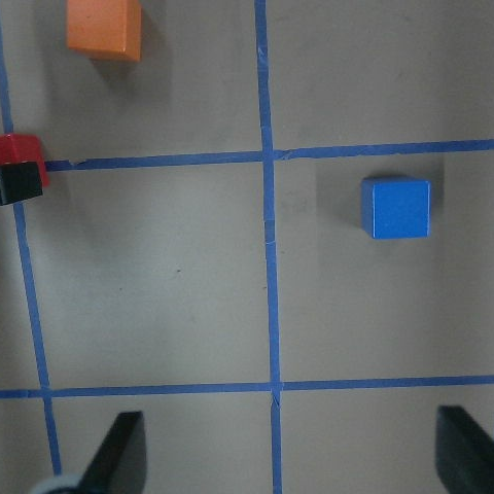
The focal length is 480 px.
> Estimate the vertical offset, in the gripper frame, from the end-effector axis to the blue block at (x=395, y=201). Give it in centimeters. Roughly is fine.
In the end effector's frame, the vertical correction needed to align with the blue block at (x=395, y=201) is 7cm up.
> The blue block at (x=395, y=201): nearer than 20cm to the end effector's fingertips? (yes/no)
No.
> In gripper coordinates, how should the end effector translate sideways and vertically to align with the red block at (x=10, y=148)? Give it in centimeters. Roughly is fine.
To line the gripper up with the red block at (x=10, y=148) in its own frame, it should move 22cm left and 12cm up.
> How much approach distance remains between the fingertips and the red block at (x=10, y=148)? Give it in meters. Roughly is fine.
Looks like 0.26m.
